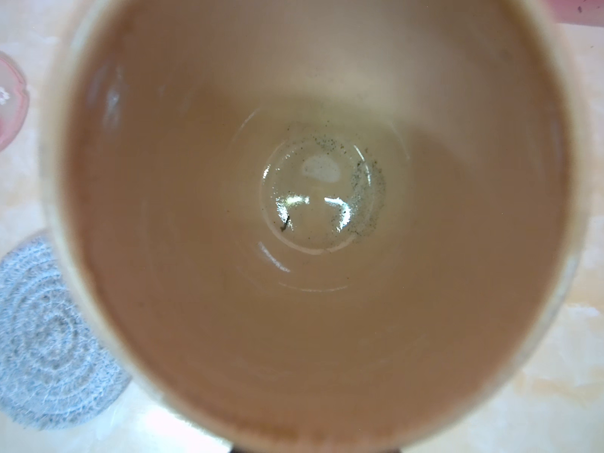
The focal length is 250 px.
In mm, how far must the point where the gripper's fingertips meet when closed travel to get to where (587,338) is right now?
169

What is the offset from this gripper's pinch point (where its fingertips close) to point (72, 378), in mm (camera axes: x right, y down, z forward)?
(-137, 36, 61)

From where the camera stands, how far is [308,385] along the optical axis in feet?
0.24

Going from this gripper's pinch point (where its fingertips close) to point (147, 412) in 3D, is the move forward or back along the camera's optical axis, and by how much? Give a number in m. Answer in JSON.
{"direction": "forward", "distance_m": 0.065}

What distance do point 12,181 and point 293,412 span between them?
0.22 meters

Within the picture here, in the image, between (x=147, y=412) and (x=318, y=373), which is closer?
(x=318, y=373)

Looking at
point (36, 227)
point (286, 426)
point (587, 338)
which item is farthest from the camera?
point (36, 227)

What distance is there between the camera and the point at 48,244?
16.0cm

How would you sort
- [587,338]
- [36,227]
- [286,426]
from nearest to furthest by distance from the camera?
[286,426] → [587,338] → [36,227]

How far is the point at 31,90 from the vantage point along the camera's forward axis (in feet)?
0.55

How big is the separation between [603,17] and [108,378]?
0.38 metres

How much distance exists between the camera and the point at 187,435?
159mm

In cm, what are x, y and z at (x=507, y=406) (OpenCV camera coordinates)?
(11.9, 9.7, 14.5)

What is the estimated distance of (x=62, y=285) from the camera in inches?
6.28

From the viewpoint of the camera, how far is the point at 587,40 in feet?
0.46

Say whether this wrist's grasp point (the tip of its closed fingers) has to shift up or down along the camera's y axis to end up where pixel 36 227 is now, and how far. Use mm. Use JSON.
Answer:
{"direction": "up", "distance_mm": 47}

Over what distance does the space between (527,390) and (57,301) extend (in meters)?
0.28

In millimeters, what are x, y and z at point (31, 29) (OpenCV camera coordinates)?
(-175, -120, 167)

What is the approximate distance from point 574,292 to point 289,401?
0.18 meters

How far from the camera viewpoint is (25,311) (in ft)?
0.53

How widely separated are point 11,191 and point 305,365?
214 mm

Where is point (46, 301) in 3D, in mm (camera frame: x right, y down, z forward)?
(-152, 41, 159)

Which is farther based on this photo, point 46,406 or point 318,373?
point 46,406

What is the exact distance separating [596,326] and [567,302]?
21 millimetres

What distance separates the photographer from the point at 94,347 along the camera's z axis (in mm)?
157

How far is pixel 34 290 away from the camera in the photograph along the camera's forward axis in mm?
160
